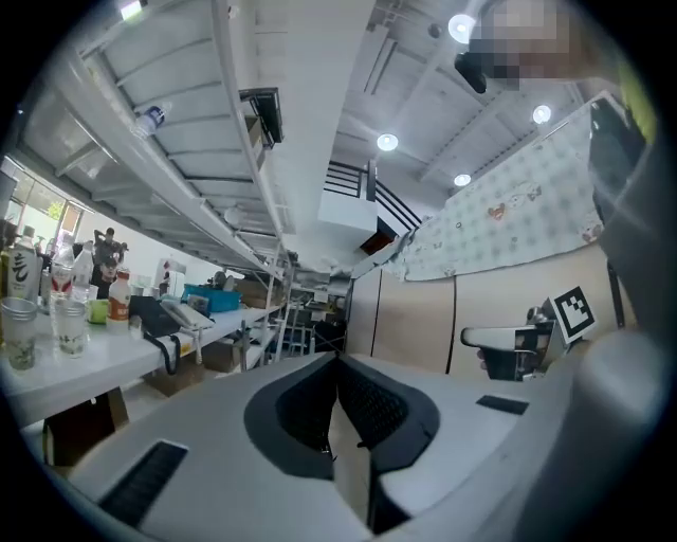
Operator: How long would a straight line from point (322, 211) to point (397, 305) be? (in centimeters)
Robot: 207.8 cm
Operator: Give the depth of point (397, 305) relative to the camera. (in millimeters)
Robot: 1180 mm
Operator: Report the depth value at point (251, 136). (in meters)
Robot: 0.623 m
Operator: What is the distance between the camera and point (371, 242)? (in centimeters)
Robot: 384.8 cm
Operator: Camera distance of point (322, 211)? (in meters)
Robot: 2.624 m
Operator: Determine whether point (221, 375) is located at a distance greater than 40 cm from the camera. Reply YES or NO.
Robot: YES
